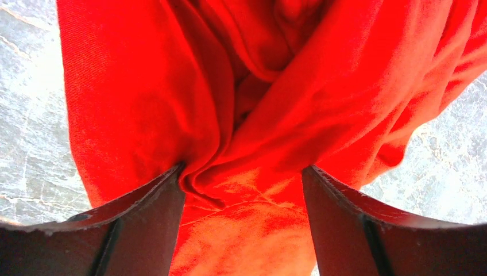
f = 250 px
Q1. In this picture, how far from the camera is the clothing, in inches?
A1. Somewhere near 5.3 in.

Q2. In the left-right direction, how far is the clothing from the fingers, in inches?
A2. About 0.2 in to the right.

